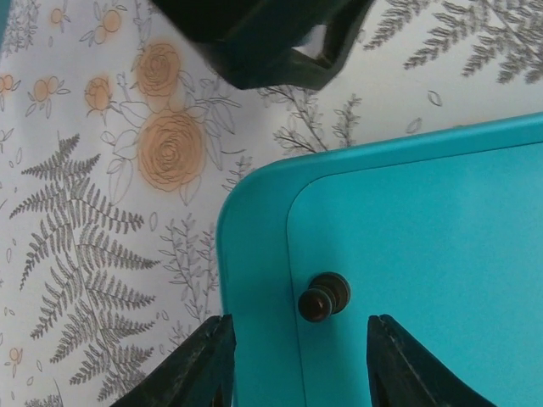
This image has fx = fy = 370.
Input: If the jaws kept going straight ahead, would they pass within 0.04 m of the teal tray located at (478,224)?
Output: No
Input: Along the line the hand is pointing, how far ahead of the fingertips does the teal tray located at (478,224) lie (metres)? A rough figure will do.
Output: 0.04 m
